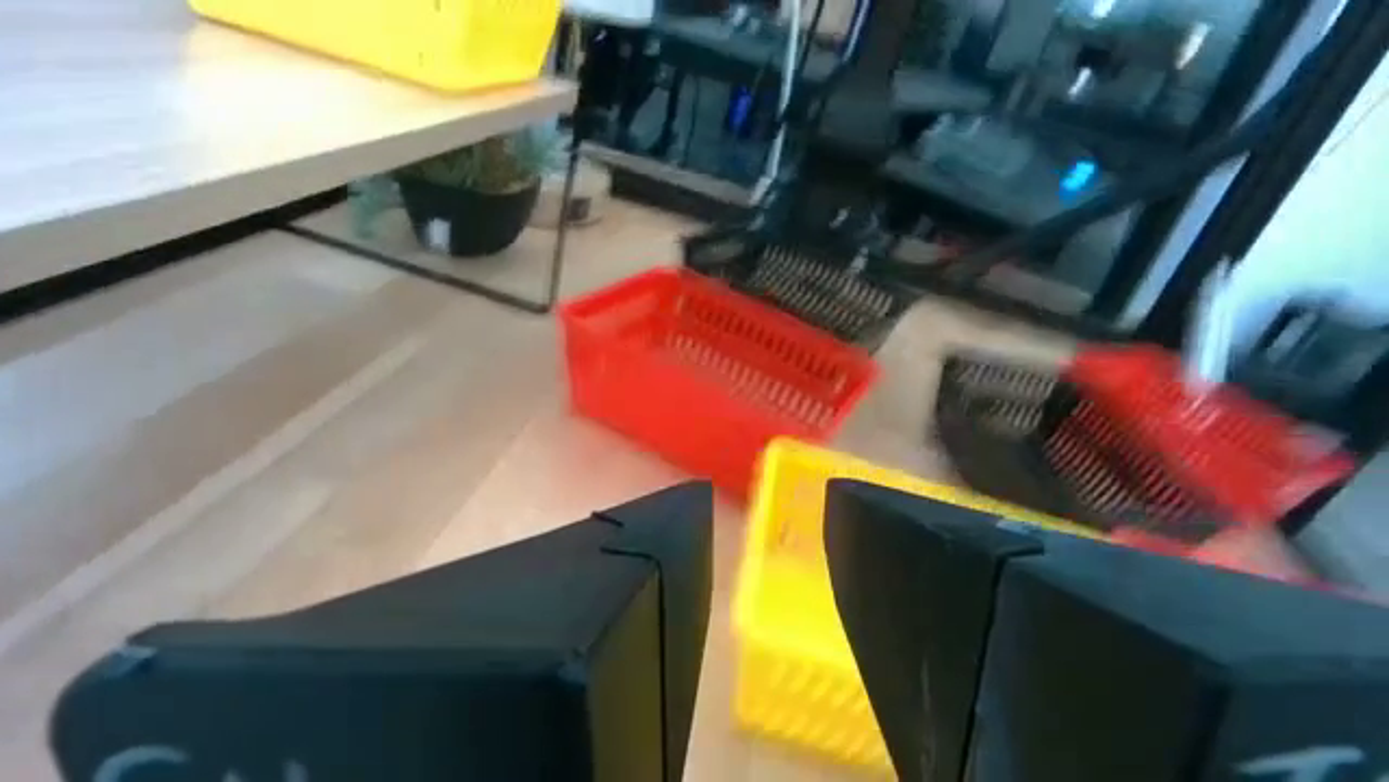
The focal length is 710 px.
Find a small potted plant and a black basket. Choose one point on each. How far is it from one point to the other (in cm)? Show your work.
Small potted plant: pixel (469, 187), depth ≈ 49.6 cm
Black basket: pixel (851, 305), depth ≈ 55.8 cm
Offset across the image ≈ 29.3 cm
Depth offset = 55.8 - 49.6 = 6.2 cm
Straight-line distance = √(offset across the image² + depth offset²) = √(29.3² + 6.2²) = 29.9 cm
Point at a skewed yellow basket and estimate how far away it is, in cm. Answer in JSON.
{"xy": [797, 698], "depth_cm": 22.8}
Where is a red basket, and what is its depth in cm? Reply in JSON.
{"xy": [686, 400], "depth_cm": 34.7}
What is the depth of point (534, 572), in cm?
5.7
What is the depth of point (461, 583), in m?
0.052
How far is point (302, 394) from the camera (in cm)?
34.9
